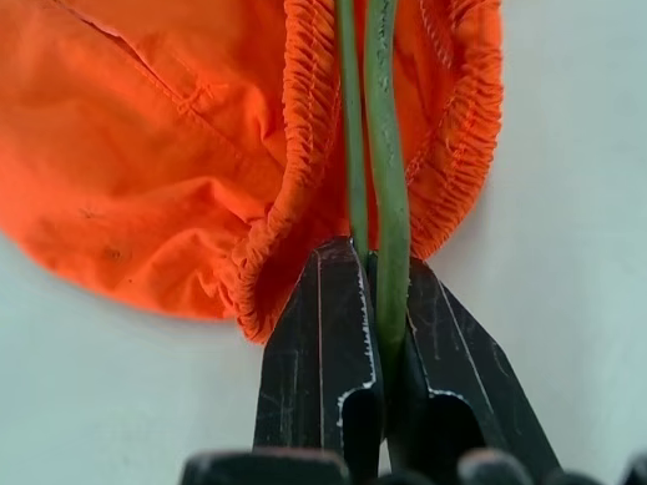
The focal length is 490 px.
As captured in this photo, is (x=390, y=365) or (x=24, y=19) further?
(x=24, y=19)

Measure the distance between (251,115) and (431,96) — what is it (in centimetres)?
4.7

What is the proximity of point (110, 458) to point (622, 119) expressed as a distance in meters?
0.169

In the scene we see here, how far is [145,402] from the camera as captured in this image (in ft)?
0.403

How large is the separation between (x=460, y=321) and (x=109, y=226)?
86 mm

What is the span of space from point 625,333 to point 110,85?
14.8 centimetres

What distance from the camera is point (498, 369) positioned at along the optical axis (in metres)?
0.063

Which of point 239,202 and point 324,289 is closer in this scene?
point 324,289

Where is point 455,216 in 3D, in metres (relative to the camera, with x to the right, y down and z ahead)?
(0.028, -0.006, 0.104)

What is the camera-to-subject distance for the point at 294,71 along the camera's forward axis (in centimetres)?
8.9

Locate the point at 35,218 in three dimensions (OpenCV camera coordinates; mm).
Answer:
(-72, -6, 123)

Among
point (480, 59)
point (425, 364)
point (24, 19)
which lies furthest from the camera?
point (24, 19)

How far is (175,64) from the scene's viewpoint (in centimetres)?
13.1

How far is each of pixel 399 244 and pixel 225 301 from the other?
5.2 centimetres

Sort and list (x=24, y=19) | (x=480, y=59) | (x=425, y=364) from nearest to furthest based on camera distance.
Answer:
(x=425, y=364) < (x=480, y=59) < (x=24, y=19)

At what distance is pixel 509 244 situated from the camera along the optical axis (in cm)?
12.9

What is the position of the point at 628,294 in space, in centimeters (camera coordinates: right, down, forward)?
(8.0, 1.4, 12.6)

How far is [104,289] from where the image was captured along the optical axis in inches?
4.64

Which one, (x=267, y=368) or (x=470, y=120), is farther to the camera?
(x=470, y=120)

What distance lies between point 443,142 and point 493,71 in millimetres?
17

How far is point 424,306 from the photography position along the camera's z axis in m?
0.070

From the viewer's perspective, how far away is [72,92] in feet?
0.424

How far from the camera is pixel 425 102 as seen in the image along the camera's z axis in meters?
0.105
